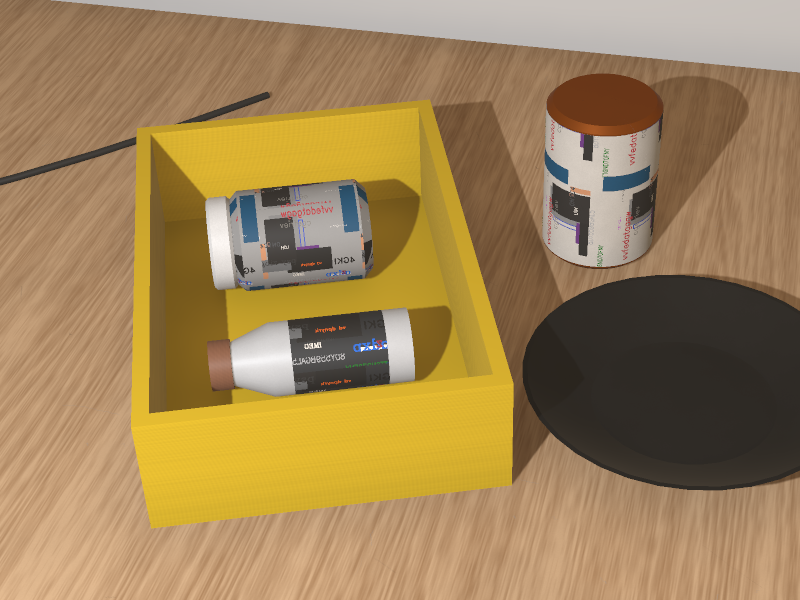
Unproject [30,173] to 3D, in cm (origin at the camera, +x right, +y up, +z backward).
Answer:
(-27.2, 9.3, -108.3)

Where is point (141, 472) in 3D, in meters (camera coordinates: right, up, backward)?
(-0.137, -0.091, -0.776)

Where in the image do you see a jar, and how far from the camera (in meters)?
(290, 235), 0.921 meters

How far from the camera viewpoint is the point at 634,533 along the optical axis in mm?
786

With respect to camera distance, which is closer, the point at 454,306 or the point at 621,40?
the point at 454,306

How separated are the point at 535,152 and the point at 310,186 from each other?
0.219 meters

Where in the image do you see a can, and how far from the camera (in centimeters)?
(601,170), 92.0 centimeters

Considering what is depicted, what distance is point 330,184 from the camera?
3.091 ft

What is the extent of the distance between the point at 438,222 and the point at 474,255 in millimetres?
97

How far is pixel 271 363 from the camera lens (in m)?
0.850

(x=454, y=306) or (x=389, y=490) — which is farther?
(x=454, y=306)

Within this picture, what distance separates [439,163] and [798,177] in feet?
0.922

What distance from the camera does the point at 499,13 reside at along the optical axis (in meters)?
1.207

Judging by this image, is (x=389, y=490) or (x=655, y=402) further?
(x=655, y=402)

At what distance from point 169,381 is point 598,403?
25.9cm

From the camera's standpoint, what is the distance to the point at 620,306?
91.3 centimetres

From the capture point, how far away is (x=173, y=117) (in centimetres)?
114.7

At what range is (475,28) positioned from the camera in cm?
122.1

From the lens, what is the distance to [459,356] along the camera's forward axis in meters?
0.903
